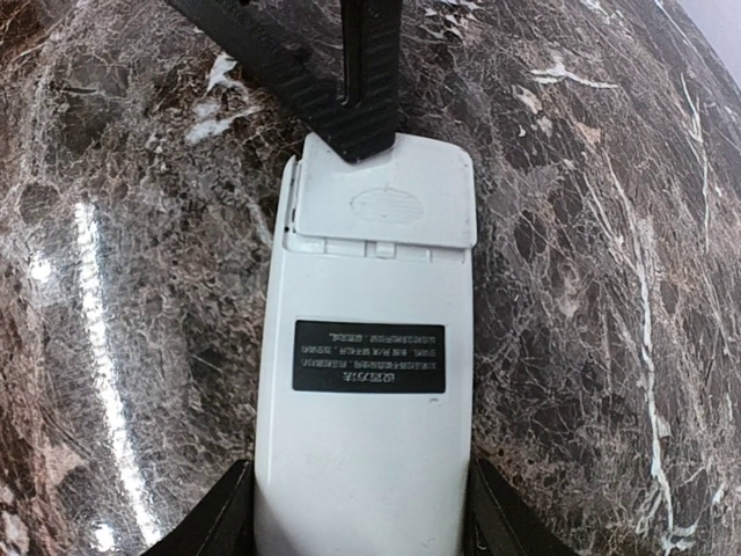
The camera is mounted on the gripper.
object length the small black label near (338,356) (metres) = 0.036
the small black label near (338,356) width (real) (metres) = 0.016
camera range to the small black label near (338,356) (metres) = 0.092
